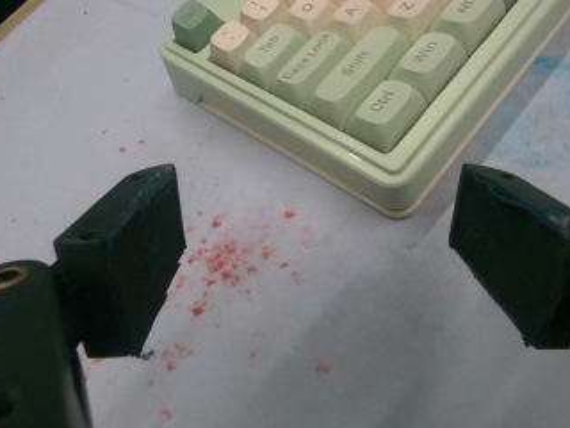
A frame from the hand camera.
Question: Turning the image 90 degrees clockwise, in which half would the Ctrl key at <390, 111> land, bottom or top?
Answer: bottom

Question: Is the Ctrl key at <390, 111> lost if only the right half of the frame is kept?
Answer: no

